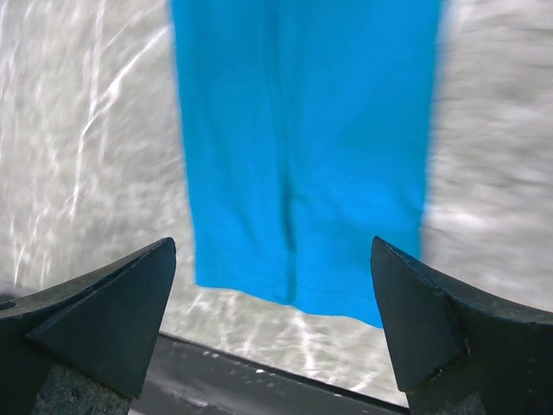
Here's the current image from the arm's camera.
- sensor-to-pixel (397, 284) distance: 11.3 cm
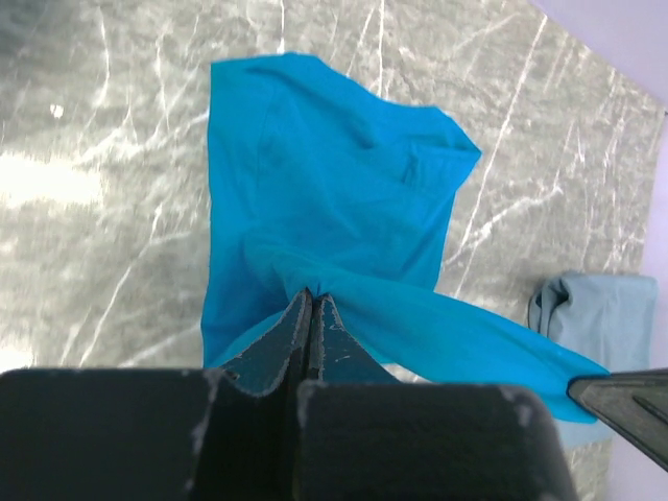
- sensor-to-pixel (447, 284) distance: 43.6 cm
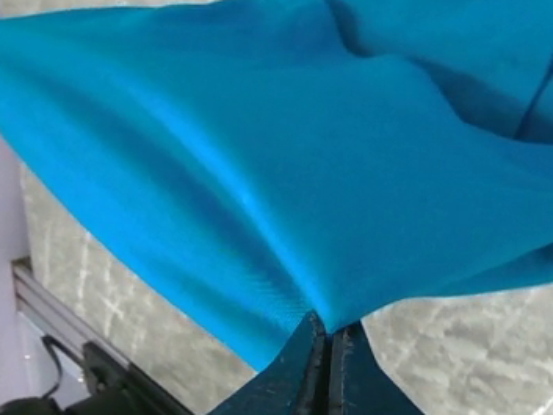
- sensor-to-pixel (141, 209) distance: 18.1 cm
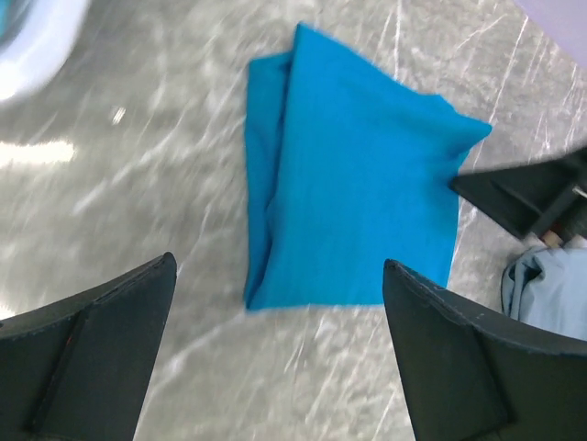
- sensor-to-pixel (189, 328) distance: 26.9 cm
